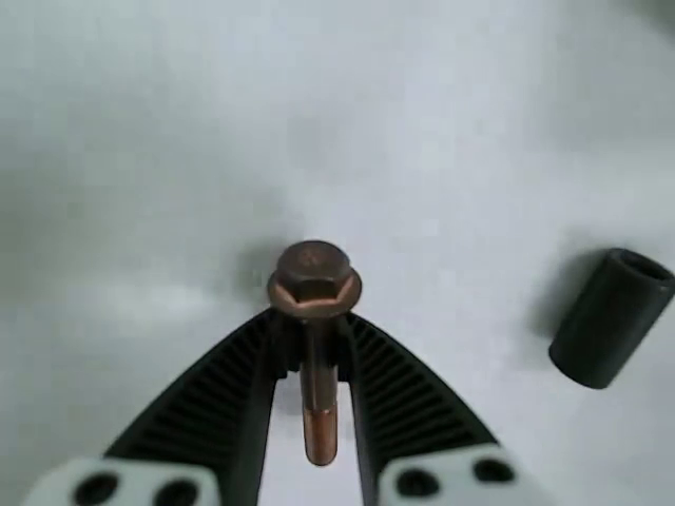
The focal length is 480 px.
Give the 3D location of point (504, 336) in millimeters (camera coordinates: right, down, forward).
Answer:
(48, 25, 138)

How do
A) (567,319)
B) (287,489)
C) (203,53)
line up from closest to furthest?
(203,53) → (567,319) → (287,489)

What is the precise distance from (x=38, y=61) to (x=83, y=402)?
3.85 inches

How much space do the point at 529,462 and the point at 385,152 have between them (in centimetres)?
12.4

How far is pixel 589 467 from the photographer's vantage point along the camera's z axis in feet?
0.551

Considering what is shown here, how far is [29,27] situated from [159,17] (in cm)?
2.7

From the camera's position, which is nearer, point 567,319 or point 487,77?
point 487,77

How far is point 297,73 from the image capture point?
0.336 ft

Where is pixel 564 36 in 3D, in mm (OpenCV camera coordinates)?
(48, -45, 101)

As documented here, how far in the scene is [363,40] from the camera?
3.93 inches

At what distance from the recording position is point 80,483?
71mm

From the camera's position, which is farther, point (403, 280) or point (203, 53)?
point (403, 280)

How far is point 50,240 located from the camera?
11.9 cm

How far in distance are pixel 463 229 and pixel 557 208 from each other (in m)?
0.023

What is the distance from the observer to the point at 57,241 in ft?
0.390

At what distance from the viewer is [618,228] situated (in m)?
0.122

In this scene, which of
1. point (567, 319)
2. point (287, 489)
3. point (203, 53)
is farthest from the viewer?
point (287, 489)

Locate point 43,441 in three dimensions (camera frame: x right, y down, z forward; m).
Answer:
(-0.094, 0.061, 0.153)

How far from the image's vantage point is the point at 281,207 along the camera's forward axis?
0.383ft

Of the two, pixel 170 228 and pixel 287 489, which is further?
pixel 287 489

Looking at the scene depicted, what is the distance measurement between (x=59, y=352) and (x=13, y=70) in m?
0.076

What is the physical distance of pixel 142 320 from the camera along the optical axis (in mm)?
131

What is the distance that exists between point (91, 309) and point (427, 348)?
9.4 cm
